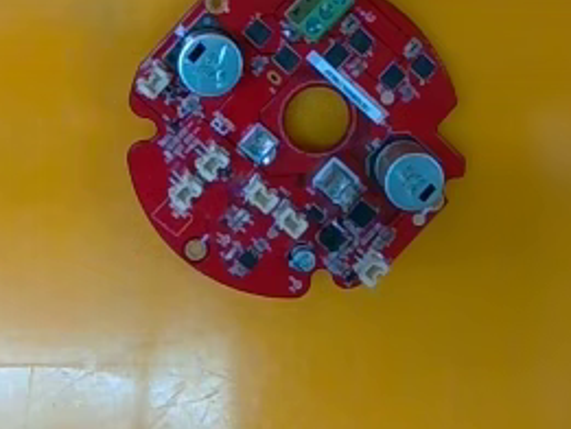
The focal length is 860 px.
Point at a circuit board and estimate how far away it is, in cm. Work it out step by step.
Position in the image: (219, 169)
Edges: (184, 257), (400, 13)
Size in the image = √((400 − 184)² + (257 − 13)²) = 326 px
True size ≈ 9.1 cm
Distance = focal length × true size ÷ size in the image = 860 × 9.1 ÷ 326 = 24.0 cm
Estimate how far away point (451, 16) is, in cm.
23.9
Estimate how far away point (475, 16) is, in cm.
23.9
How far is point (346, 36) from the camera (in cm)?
23.6
